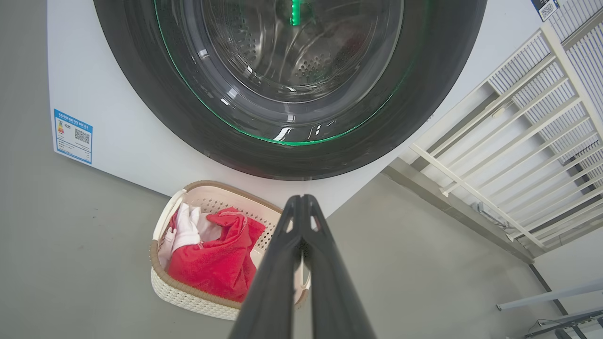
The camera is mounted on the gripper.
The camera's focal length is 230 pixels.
need distance pixel [134, 185] to pixel [182, 68]
1) 3.4 inches 2) 6.3 inches 3) 11.8 inches 4) 1.8 inches

3

Say how far pixel [227, 182] is from pixel [266, 199].
1) 32.2 inches 2) 16.0 inches 3) 7.9 inches 4) 3.9 inches

4

Estimate depth: pixel [134, 185].
1) 55.2 inches 2) 33.1 inches 3) 19.9 inches 4) 11.9 inches

3

camera to pixel [227, 182] distance pls
1) 42.9 inches 2) 9.5 inches 3) 20.2 inches

3

Assess if pixel [189, 52] is at a larger distance from the camera than pixel [266, 199].
1) No 2) Yes

1

